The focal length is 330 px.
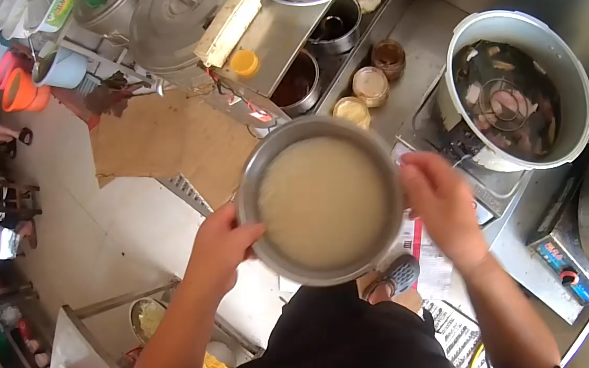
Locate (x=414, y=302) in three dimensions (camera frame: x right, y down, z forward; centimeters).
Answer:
(48.9, 47.3, 119.4)

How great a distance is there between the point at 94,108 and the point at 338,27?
5.723 ft

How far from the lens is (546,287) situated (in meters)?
0.692

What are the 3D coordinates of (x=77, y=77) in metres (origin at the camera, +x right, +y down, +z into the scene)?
(-1.506, -0.801, 1.824)

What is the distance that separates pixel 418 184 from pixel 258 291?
1239 millimetres

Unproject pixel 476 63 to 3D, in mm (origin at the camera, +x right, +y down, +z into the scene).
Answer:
(343, -244, 527)

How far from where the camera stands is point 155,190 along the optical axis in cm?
159.8

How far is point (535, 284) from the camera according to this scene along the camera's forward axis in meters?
0.705

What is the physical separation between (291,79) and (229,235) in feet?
1.430

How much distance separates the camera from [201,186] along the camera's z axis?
152.5cm

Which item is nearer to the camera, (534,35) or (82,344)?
(534,35)

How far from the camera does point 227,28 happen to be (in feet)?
1.445

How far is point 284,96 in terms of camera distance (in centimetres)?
70.4

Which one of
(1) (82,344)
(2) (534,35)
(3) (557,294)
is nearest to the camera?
(2) (534,35)

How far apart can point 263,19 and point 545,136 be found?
0.555 meters

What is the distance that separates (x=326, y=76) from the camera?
689 millimetres

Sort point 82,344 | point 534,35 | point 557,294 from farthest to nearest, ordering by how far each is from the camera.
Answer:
point 82,344 → point 557,294 → point 534,35

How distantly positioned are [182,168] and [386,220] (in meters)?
1.361

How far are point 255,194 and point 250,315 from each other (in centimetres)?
116.3

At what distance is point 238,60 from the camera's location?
1.540ft

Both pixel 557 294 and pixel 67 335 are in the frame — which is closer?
pixel 557 294

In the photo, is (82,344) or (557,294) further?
(82,344)

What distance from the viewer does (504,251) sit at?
0.752 metres
